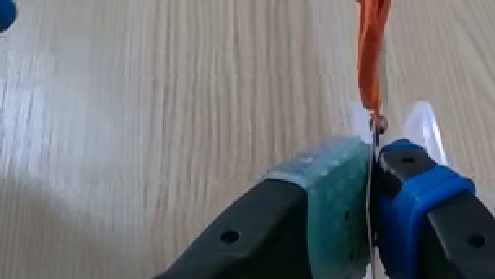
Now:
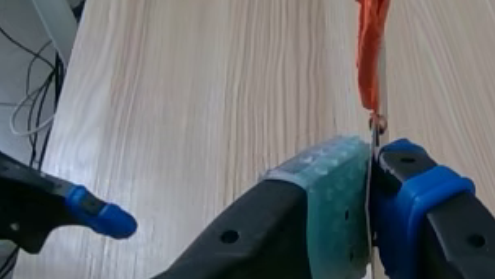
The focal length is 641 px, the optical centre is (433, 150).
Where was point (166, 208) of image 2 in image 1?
[74, 36]
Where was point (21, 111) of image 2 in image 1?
out of view
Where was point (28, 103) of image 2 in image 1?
out of view
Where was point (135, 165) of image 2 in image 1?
out of view
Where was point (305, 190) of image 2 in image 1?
on the gripper
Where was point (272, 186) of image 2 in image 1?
on the gripper
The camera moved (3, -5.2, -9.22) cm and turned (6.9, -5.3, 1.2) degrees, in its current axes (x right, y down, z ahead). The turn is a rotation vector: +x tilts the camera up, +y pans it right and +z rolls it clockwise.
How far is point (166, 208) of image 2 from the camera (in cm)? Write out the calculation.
Match in image 1: (74, 36)
Lens distortion: too large to triangulate
Depth ~ 42.1 cm
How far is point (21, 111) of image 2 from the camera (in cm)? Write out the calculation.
Match in image 1: out of view, so can't triangulate
Depth ~ 142.8 cm
